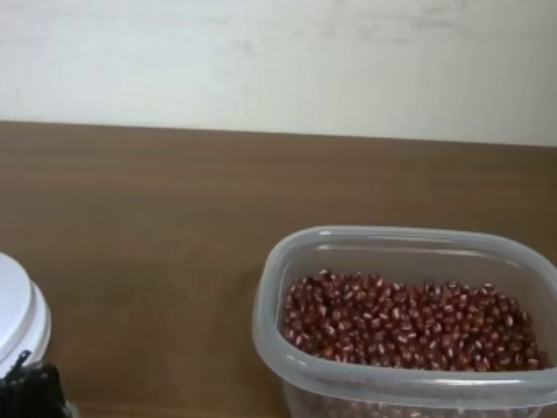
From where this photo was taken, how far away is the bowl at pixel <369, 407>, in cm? Roughly 23.9 cm from the viewpoint.
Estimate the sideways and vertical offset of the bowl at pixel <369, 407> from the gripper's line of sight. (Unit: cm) That's 1.9 cm right and 11.3 cm down.
